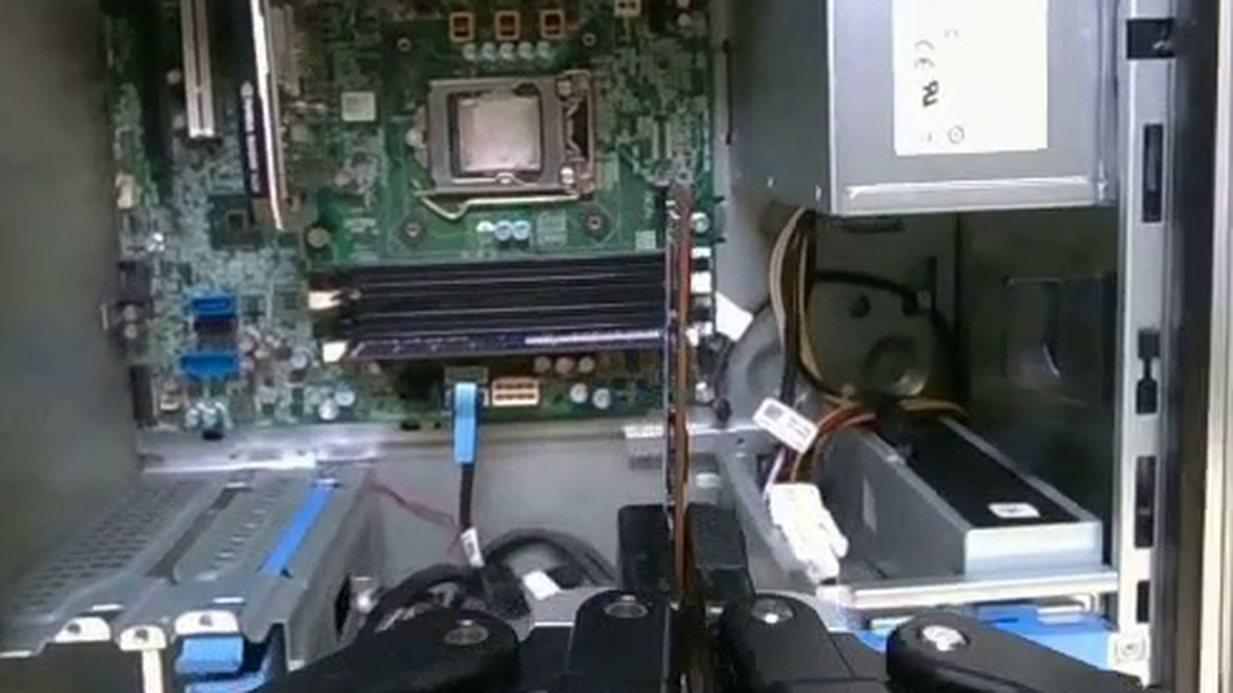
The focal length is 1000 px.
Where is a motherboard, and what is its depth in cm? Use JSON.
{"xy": [413, 91], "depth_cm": 40.5}
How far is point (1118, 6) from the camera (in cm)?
26.7
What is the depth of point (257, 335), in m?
0.411
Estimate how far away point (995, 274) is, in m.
0.396
